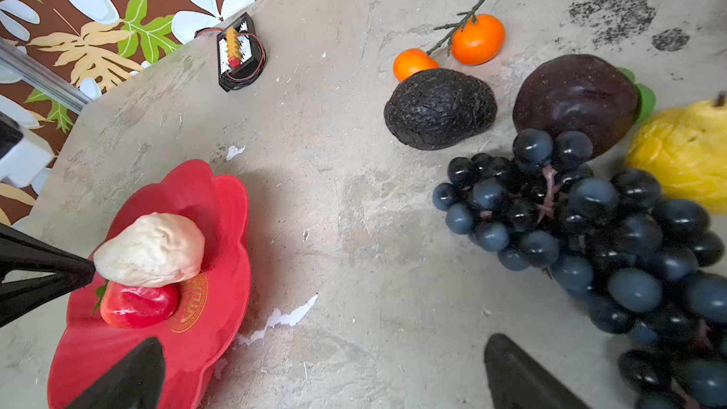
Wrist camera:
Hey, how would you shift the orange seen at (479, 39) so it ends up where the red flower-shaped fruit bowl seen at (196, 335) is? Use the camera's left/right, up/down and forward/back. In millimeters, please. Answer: 251 millimetres left, 249 millimetres down, 35 millimetres forward.
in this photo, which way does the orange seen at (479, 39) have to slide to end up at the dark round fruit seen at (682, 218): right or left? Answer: Right.
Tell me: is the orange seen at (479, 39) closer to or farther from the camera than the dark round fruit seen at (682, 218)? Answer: Farther.
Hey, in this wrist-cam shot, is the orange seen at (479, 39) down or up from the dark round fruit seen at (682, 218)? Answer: Up.
